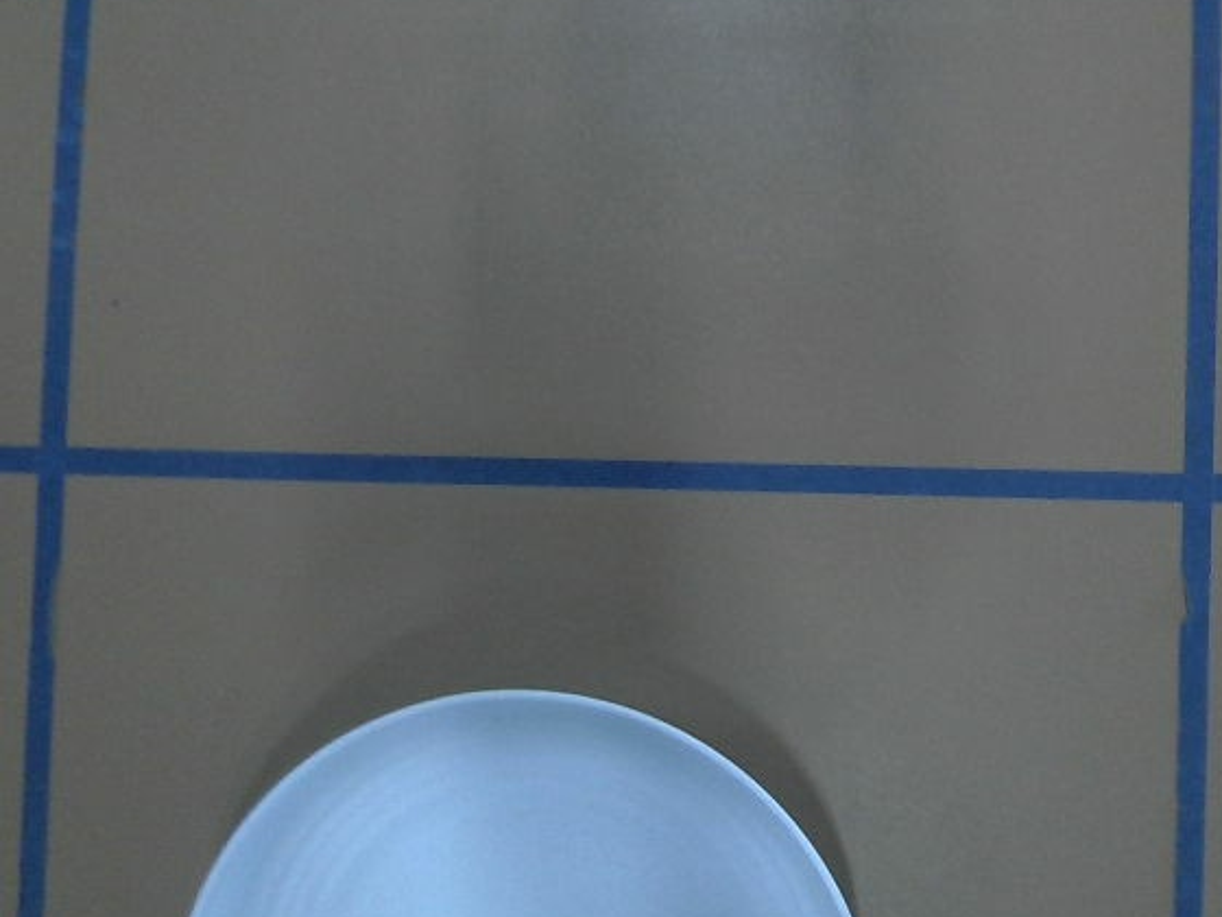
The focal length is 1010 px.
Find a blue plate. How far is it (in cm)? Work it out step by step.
Location: (492, 815)
Opposite edges: (247, 817), (788, 817)
Size in the image = 788 − 247 = 541 px
Physical size ≈ 17.6 cm
Depth = focal length × physical size ÷ size in the image = 1010 × 17.6 ÷ 541 = 32.9 cm
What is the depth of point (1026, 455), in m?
0.35
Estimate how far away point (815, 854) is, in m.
0.33
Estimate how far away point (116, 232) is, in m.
0.36
